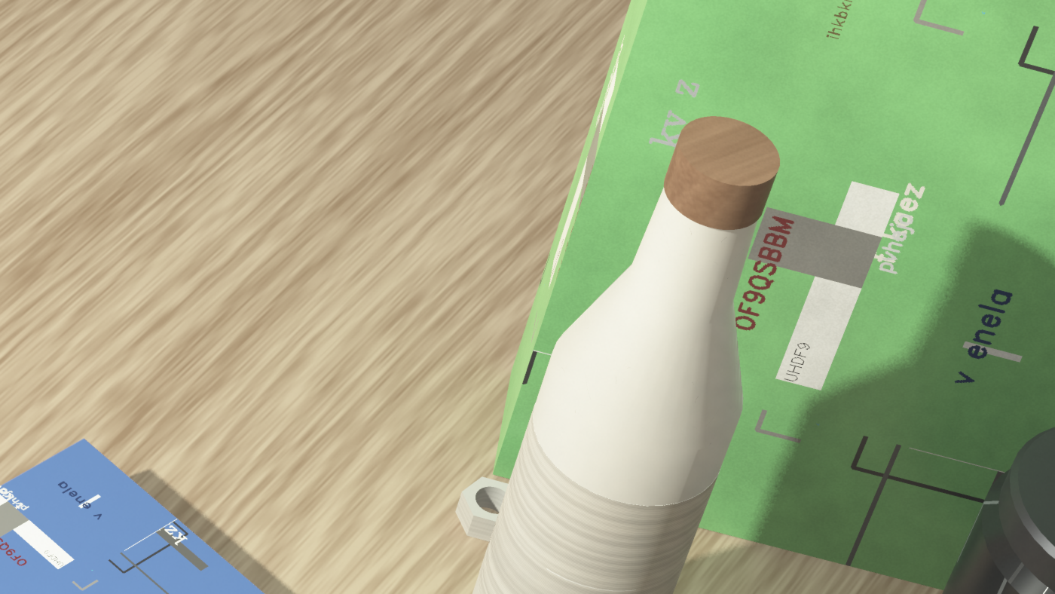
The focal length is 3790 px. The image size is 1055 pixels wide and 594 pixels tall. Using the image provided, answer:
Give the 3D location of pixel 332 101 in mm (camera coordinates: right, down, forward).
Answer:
(-73, -74, 1426)

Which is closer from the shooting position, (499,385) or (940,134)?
(940,134)

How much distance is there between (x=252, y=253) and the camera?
1.353 m

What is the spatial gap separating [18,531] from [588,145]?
0.227m

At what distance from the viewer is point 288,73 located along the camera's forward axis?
4.699ft

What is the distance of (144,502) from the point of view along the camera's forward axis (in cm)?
121.1

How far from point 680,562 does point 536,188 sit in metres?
0.277

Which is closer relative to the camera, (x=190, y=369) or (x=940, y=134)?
(x=940, y=134)

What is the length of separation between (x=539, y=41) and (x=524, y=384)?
250mm

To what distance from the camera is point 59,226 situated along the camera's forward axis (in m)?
1.339

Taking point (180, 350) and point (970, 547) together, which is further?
point (180, 350)

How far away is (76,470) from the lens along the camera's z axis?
1.214 meters

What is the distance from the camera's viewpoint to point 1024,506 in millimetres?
1164

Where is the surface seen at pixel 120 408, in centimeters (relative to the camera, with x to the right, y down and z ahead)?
(-13.7, 3.8, 128.0)

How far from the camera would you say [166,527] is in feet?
3.955

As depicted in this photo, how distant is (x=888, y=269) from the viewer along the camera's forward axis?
1219 mm

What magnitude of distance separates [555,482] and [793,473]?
0.160 meters
